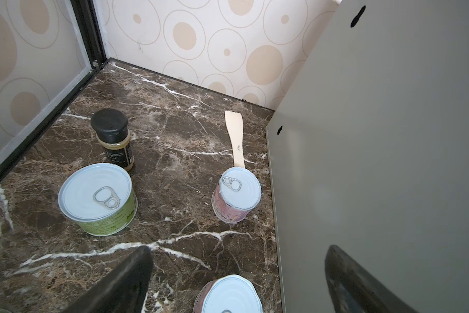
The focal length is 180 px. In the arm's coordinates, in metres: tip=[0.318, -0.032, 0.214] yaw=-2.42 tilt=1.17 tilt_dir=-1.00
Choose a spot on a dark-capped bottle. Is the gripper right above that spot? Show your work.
Dark-capped bottle: pixel (112, 138)
Spot straight below the gripper: (188, 289)
Error right in the image ~ -0.135 m
Error up in the image ~ 0.149 m
Image right, in the arm's axes = (cos(yaw), sin(yaw)) = (cos(-2.42), sin(-2.42)) = (-0.751, -0.661)
Image up, in the arm's axes = (-sin(yaw), cos(yaw)) = (0.661, -0.751)
Move = error right * image right + error up * image up = -0.135 * (-0.751, -0.661) + 0.149 * (0.661, -0.751) = (0.200, -0.023) m
Target = tip + move = (0.318, -0.032) + (0.200, -0.023) = (0.518, -0.055) m
Distance to move = sqrt(0.200**2 + (-0.023)**2) = 0.201 m
Lined up (within 0.02 m)? 0.201 >= 0.02, so no
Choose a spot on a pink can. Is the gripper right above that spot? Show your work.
Pink can: pixel (230, 295)
Spot straight below the gripper: (188, 289)
Error right in the image ~ 0.044 m
Error up in the image ~ -0.008 m
Image right, in the arm's axes = (cos(yaw), sin(yaw)) = (cos(-2.42), sin(-2.42)) = (-0.751, -0.661)
Image up, in the arm's axes = (-sin(yaw), cos(yaw)) = (0.661, -0.751)
Move = error right * image right + error up * image up = 0.044 * (-0.751, -0.661) + (-0.008) * (0.661, -0.751) = (-0.038, -0.023) m
Target = tip + move = (0.318, -0.032) + (-0.038, -0.023) = (0.280, -0.055) m
Distance to move = sqrt((-0.038)**2 + (-0.023)**2) = 0.044 m
Lined up (within 0.02 m)? 0.044 >= 0.02, so no
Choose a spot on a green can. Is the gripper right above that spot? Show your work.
Green can: pixel (96, 199)
Spot straight below the gripper: (188, 289)
Error right in the image ~ -0.132 m
Error up in the image ~ 0.082 m
Image right, in the arm's axes = (cos(yaw), sin(yaw)) = (cos(-2.42), sin(-2.42)) = (-0.751, -0.661)
Image up, in the arm's axes = (-sin(yaw), cos(yaw)) = (0.661, -0.751)
Move = error right * image right + error up * image up = -0.132 * (-0.751, -0.661) + 0.082 * (0.661, -0.751) = (0.153, 0.026) m
Target = tip + move = (0.318, -0.032) + (0.153, 0.026) = (0.471, -0.006) m
Distance to move = sqrt(0.153**2 + 0.026**2) = 0.155 m
Lined up (within 0.02 m)? 0.155 >= 0.02, so no
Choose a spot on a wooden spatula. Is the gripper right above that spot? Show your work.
Wooden spatula: pixel (234, 136)
Spot straight below the gripper: (188, 289)
Error right in the image ~ 0.066 m
Error up in the image ~ 0.295 m
Image right, in the arm's axes = (cos(yaw), sin(yaw)) = (cos(-2.42), sin(-2.42)) = (-0.751, -0.661)
Image up, in the arm's axes = (-sin(yaw), cos(yaw)) = (0.661, -0.751)
Move = error right * image right + error up * image up = 0.066 * (-0.751, -0.661) + 0.295 * (0.661, -0.751) = (0.145, -0.265) m
Target = tip + move = (0.318, -0.032) + (0.145, -0.265) = (0.463, -0.297) m
Distance to move = sqrt(0.145**2 + (-0.265)**2) = 0.302 m
Lined up (within 0.02 m)? 0.302 >= 0.02, so no
